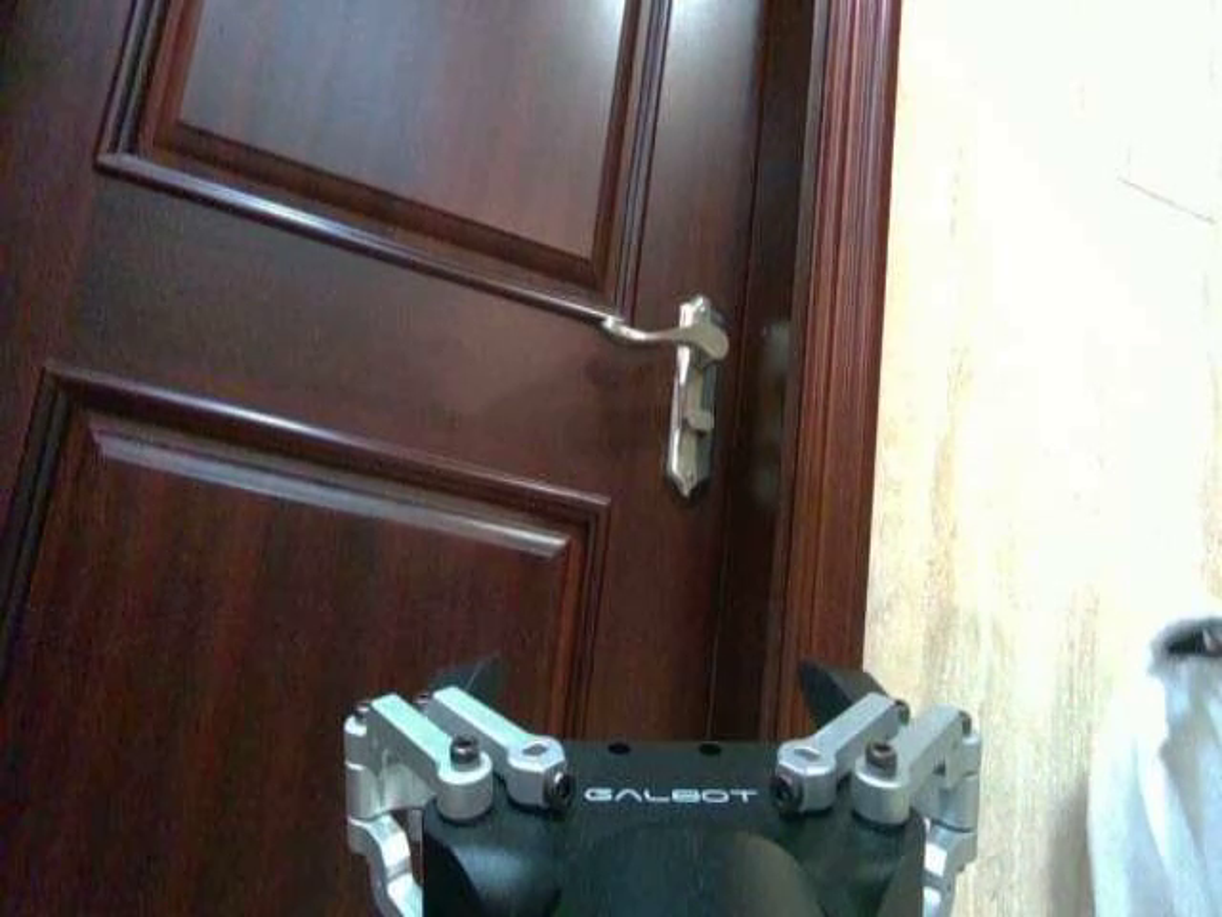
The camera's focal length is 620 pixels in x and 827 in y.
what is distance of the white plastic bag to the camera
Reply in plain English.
It's about 55 centimetres away.

